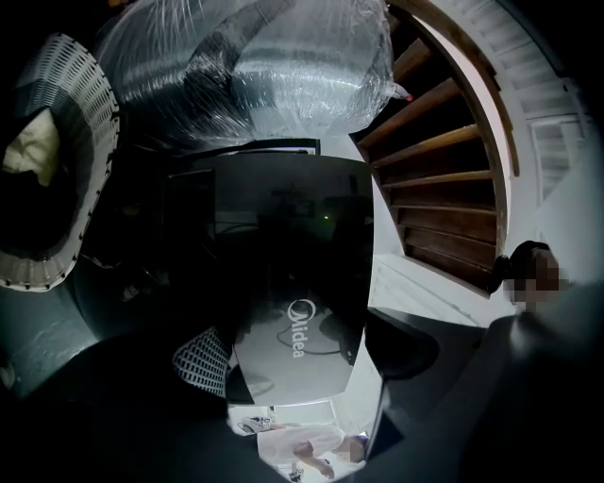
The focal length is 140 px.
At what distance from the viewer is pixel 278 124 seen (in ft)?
1.271

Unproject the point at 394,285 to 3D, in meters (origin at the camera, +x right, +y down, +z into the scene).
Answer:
(1.611, 0.738, 2.122)

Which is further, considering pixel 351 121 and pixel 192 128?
pixel 351 121

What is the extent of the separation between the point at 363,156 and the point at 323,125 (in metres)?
1.345

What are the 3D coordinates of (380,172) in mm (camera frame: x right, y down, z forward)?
(955, -837, 1468)

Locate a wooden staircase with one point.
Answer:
(444,159)

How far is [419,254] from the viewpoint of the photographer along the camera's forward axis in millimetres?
1577

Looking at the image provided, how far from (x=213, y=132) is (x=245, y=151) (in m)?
0.523

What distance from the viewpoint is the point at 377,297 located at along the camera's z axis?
2.564m

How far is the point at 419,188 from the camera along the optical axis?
3.660ft

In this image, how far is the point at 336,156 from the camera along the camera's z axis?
1.446m

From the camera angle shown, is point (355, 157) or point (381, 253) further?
point (381, 253)

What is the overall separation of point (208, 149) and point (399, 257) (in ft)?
7.614

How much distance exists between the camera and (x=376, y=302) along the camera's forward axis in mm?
2609

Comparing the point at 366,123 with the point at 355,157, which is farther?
the point at 355,157

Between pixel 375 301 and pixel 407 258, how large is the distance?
4.527 ft

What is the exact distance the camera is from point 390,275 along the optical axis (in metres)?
2.257

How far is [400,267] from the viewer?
174.7cm
